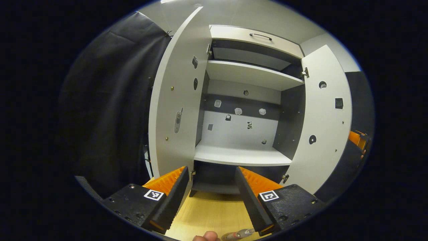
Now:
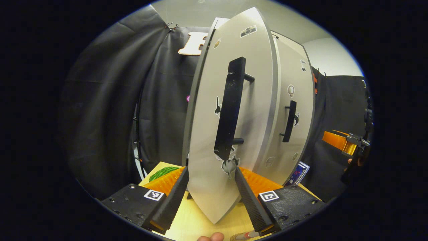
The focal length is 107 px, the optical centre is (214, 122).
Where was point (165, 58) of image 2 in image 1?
hidden
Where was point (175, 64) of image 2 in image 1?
hidden
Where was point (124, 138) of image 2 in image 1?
[135, 141]
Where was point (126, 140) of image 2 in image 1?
[137, 143]
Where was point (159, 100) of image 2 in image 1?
hidden
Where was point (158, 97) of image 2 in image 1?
hidden
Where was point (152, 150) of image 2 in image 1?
hidden
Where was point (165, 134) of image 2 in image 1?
hidden
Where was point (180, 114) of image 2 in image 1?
hidden
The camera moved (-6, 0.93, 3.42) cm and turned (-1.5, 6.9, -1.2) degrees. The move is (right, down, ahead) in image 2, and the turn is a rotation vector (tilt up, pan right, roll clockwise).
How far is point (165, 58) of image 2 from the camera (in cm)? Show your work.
In image 1: hidden, so can't triangulate
Depth ≈ 60.1 cm
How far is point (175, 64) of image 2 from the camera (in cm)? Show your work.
In image 1: hidden, so can't triangulate
Depth ≈ 62.2 cm
